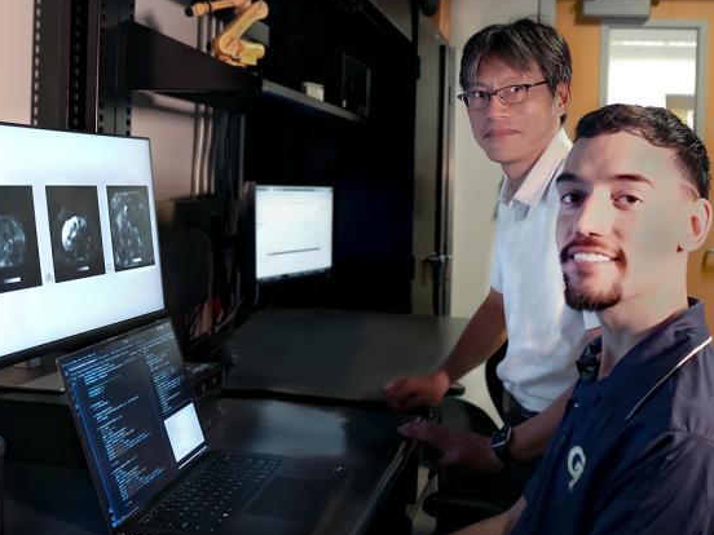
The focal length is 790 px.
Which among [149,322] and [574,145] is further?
[149,322]

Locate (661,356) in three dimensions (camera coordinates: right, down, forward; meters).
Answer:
(0.32, 0.09, 0.82)

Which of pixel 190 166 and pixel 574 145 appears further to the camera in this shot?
pixel 190 166

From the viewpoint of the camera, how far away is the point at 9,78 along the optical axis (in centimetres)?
136

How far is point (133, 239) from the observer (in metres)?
1.26

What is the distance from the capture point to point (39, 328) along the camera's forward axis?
1047 mm

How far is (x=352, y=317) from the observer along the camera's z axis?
237 cm

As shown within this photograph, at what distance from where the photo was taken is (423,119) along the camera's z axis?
2.91m

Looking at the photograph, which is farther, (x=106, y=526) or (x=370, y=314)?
(x=370, y=314)

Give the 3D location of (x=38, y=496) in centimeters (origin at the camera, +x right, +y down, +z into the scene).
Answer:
(-42, 30, 106)

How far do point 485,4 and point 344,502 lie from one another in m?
2.91

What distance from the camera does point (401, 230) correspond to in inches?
113

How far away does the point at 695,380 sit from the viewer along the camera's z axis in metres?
0.78

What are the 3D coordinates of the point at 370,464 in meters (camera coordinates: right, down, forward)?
(0.02, 0.30, 1.20)

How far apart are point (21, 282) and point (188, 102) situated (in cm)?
106

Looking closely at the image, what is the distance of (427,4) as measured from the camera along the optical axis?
111 inches

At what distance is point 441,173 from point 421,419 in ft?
6.31

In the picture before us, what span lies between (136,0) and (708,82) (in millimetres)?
2637

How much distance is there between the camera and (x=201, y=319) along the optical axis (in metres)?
2.04

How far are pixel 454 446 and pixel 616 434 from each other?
1.93ft

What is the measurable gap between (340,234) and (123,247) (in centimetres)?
166

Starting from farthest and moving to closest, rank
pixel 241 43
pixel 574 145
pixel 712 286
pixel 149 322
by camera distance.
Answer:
pixel 712 286, pixel 241 43, pixel 149 322, pixel 574 145

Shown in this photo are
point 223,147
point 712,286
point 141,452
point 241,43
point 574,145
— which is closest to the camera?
point 574,145
